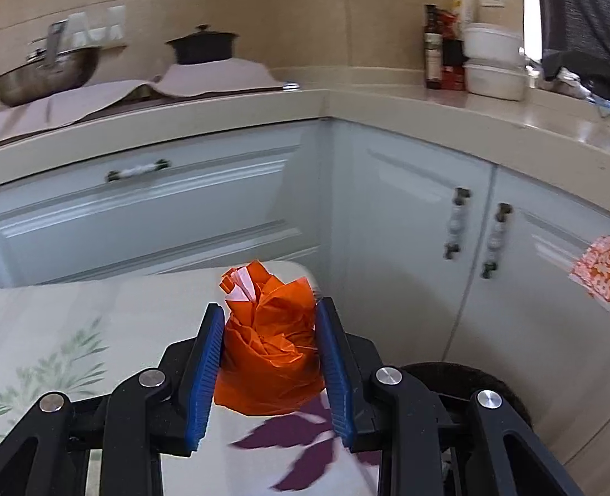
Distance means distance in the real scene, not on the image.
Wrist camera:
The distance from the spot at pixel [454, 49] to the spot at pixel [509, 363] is 75.9 centimetres.
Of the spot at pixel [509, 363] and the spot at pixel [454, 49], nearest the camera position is the spot at pixel [509, 363].
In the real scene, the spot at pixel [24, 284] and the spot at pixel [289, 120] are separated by 63.6 centimetres, point to point.
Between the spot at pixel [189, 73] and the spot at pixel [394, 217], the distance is 54.1 centimetres.
